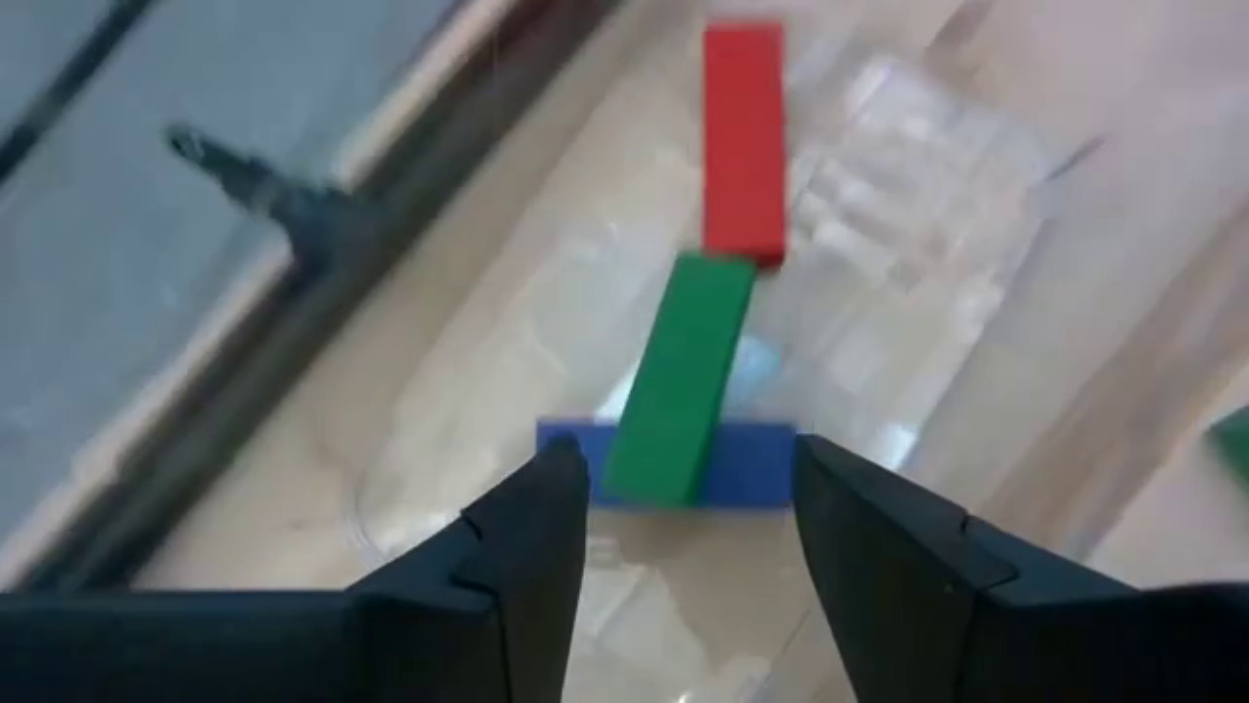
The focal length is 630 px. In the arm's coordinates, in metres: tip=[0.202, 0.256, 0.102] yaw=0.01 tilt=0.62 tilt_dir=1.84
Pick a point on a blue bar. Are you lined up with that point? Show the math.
Blue bar: at (752, 465)
Spot straight below the gripper: (713, 485)
Offset right in the image ≈ 0.010 m
Offset up in the image ≈ 0.005 m
Image right, in the arm's axes = (cos(yaw), sin(yaw)) = (cos(0.01), sin(0.01)) = (1.000, 0.010)
Image up, in the arm's axes = (-sin(yaw), cos(yaw)) = (-0.010, 1.000)
Move = offset right * image right + offset up * image up = 0.010 * (1.000, 0.010) + 0.005 * (-0.010, 1.000) = (0.010, 0.005) m
Target = tip + move = (0.202, 0.256) + (0.010, 0.005) = (0.212, 0.261) m
Length of the move = sqrt(0.010^2 + 0.005^2) = 0.011 m
Lined up (within 0.02 m)? 0.011 < 0.02, so yes
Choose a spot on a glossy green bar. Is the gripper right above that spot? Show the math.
Glossy green bar: at (680, 375)
Spot straight below the gripper: (713, 485)
Offset right in the image ≈ -0.008 m
Offset up in the image ≈ 0.028 m
Image right, in the arm's axes = (cos(yaw), sin(yaw)) = (cos(0.01), sin(0.01)) = (1.000, 0.010)
Image up, in the arm's axes = (-sin(yaw), cos(yaw)) = (-0.010, 1.000)
Move = offset right * image right + offset up * image up = -0.008 * (1.000, 0.010) + 0.028 * (-0.010, 1.000) = (-0.008, 0.028) m
Target = tip + move = (0.202, 0.256) + (-0.008, 0.028) = (0.194, 0.284) m
Length of the move = sqrt((-0.008)^2 + 0.028^2) = 0.029 m
Lined up (within 0.02 m)? 0.029 >= 0.02, so no
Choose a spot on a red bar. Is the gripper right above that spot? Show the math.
Red bar: at (744, 135)
Spot straight below the gripper: (713, 485)
Offset right in the image ≈ 0.013 m
Offset up in the image ≈ 0.102 m
Image right, in the arm's axes = (cos(yaw), sin(yaw)) = (cos(0.01), sin(0.01)) = (1.000, 0.010)
Image up, in the arm's axes = (-sin(yaw), cos(yaw)) = (-0.010, 1.000)
Move = offset right * image right + offset up * image up = 0.013 * (1.000, 0.010) + 0.102 * (-0.010, 1.000) = (0.012, 0.102) m
Target = tip + move = (0.202, 0.256) + (0.012, 0.102) = (0.214, 0.358) m
Length of the move = sqrt(0.012^2 + 0.102^2) = 0.103 m
Lined up (within 0.02 m)? 0.103 >= 0.02, so no
